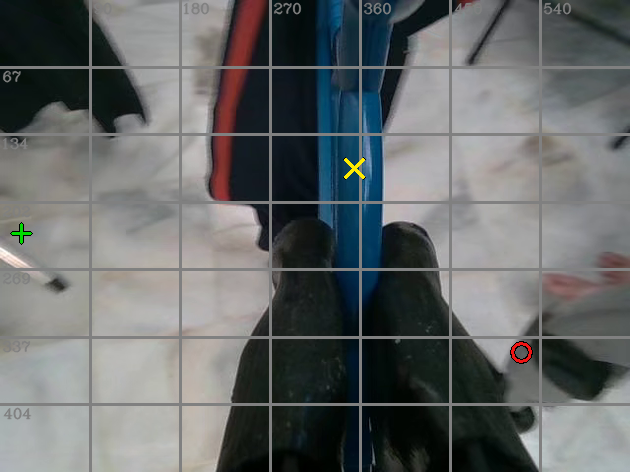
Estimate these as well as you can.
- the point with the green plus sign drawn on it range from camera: 0.88 metres.
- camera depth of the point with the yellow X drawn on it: 0.08 metres.
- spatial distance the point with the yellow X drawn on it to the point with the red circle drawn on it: 0.45 metres.
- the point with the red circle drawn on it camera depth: 0.44 metres.
